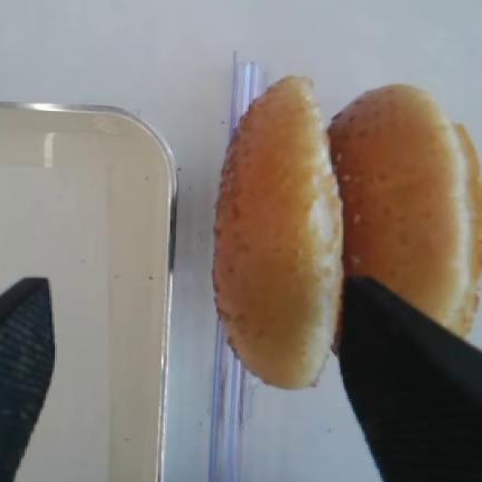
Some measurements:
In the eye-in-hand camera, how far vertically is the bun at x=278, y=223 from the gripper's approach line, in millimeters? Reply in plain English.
In the wrist view, the vertical jog that puts the tool tip in line with the bun at x=278, y=223 is 16 mm up.
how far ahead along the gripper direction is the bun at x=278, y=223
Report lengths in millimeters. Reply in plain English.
The forward offset of the bun at x=278, y=223 from the gripper's fingertips along the approach axis is 14 mm.
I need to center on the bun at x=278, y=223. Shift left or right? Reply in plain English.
With the gripper as reference, the bun at x=278, y=223 sits to the right.
